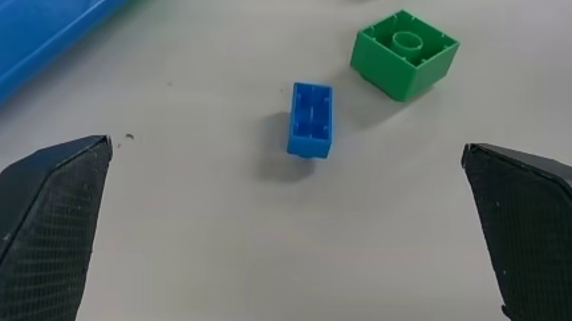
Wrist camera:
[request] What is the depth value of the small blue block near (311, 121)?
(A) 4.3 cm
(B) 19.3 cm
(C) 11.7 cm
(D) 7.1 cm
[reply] (B) 19.3 cm
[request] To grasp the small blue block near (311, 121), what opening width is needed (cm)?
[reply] 1.5 cm
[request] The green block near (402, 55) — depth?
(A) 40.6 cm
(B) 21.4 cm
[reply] (B) 21.4 cm
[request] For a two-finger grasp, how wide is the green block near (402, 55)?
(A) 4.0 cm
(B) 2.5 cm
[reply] (A) 4.0 cm
